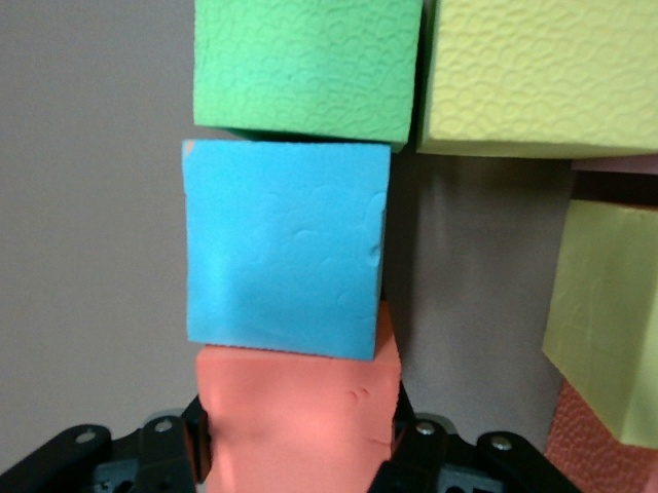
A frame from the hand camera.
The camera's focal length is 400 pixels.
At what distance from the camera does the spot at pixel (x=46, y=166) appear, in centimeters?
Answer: 18.1 cm
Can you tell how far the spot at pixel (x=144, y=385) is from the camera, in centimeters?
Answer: 19.8 cm
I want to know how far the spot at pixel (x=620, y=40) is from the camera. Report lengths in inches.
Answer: 3.3 in
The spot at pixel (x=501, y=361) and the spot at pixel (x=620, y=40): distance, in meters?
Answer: 0.125 m
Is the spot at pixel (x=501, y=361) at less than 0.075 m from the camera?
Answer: no
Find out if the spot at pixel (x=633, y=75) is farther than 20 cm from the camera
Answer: no
